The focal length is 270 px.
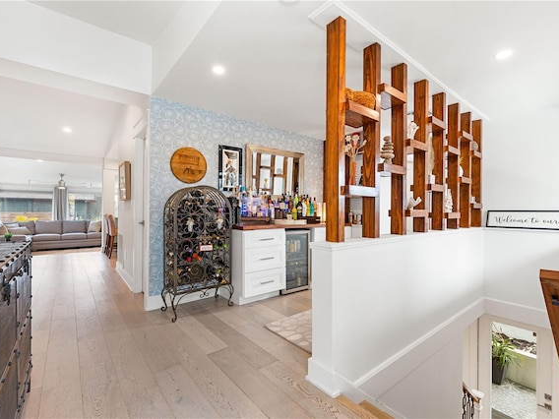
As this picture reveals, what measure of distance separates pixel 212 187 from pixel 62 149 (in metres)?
4.74

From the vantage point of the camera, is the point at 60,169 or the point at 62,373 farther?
the point at 60,169

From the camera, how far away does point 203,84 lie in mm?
2604

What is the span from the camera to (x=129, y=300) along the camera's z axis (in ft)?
10.4

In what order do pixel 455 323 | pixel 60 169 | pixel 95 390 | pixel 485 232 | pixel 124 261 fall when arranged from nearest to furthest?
1. pixel 95 390
2. pixel 455 323
3. pixel 485 232
4. pixel 124 261
5. pixel 60 169

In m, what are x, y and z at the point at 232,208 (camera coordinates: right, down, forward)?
(-0.57, -0.02, 3.30)

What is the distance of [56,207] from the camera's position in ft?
34.3

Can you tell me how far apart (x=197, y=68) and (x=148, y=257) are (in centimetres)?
196

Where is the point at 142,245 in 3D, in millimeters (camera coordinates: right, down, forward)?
(-1679, 440, 3320)

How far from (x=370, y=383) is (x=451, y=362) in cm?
143

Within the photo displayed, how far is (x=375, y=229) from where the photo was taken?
6.17 feet

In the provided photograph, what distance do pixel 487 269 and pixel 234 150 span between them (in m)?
3.59

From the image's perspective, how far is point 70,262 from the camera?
564 centimetres

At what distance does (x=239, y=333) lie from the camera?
231cm

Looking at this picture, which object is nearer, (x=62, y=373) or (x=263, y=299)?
(x=62, y=373)

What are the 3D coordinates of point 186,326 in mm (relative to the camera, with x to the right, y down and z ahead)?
(-845, 1061, 2460)

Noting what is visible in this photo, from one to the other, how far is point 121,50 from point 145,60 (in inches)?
8.4

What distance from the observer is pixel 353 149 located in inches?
87.7

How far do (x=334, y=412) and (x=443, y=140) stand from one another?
2560 millimetres

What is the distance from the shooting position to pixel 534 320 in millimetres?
3054

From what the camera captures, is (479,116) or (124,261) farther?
(124,261)

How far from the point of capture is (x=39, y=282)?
398 cm

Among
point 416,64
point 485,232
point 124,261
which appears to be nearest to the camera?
point 416,64
